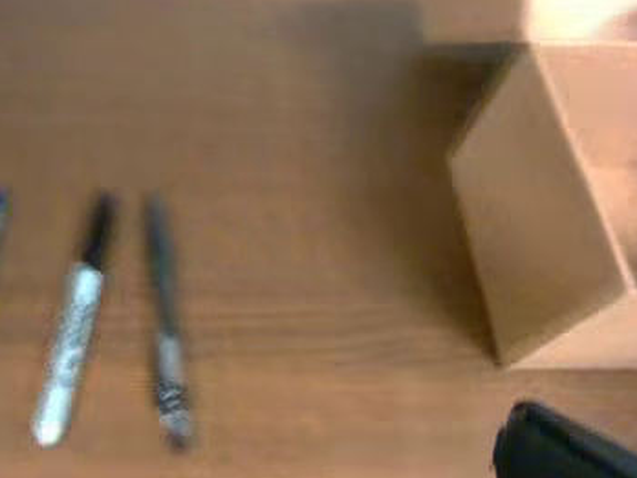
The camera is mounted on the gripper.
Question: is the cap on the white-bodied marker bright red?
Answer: No, the cap on the white-bodied marker is black.

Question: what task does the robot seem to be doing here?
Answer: Probably putting pens and markers into a box

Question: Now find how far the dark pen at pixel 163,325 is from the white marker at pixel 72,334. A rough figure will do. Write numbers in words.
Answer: five centimetres

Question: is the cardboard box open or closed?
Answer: The cardboard box looks open.

